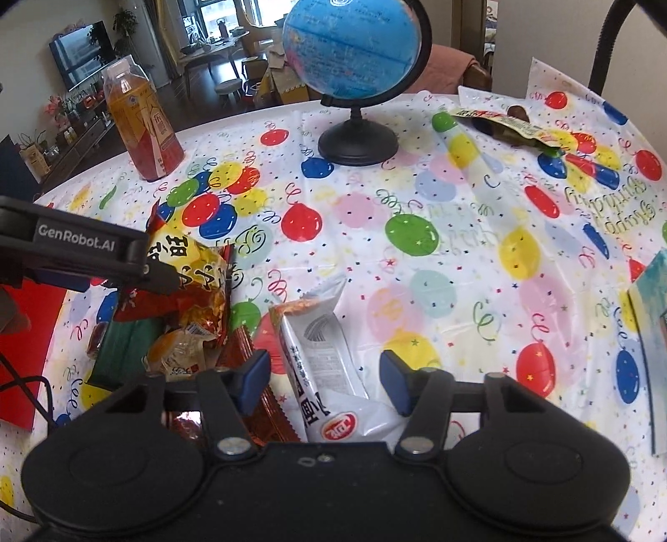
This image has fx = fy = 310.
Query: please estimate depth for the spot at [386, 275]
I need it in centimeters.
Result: 23.9
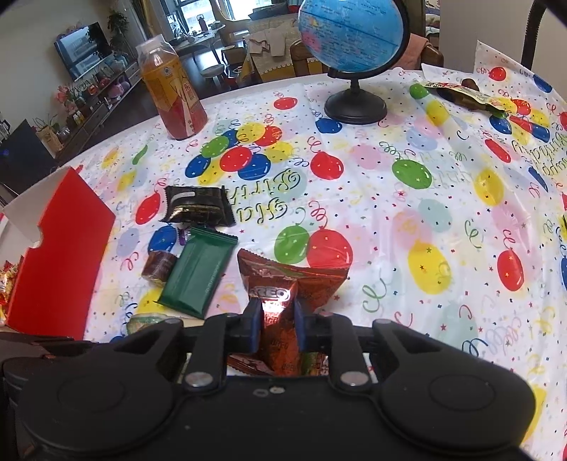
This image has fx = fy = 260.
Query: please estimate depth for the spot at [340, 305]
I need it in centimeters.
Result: 20.6
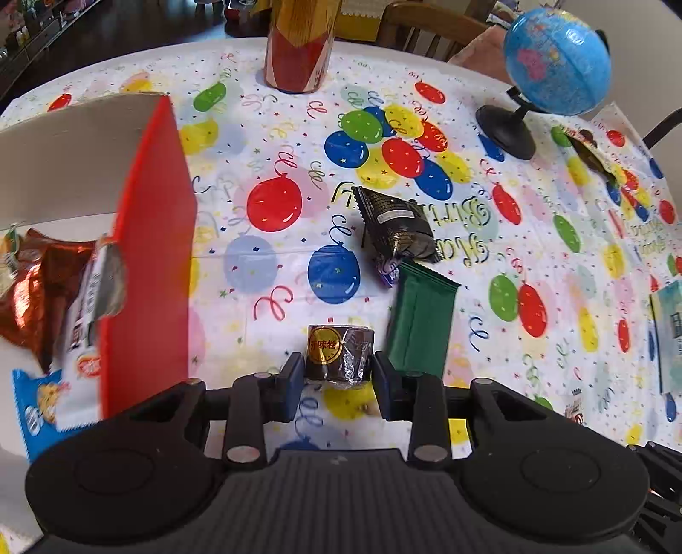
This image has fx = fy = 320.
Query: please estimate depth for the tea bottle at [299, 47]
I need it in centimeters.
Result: 24.5
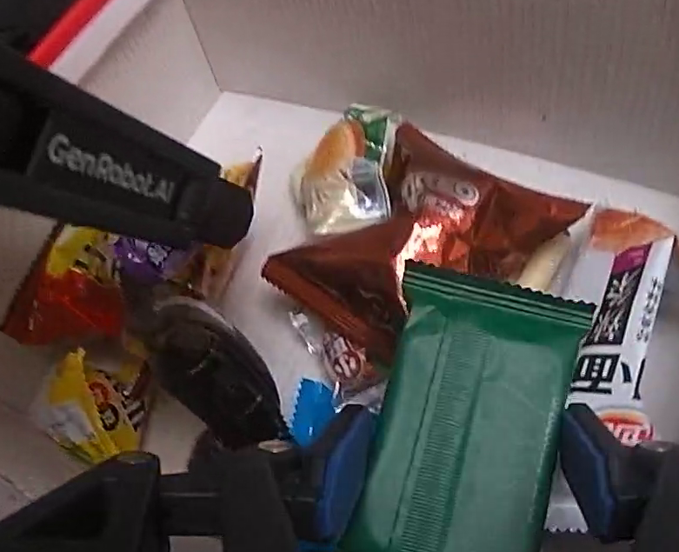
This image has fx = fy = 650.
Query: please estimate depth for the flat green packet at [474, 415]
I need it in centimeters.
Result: 14.2
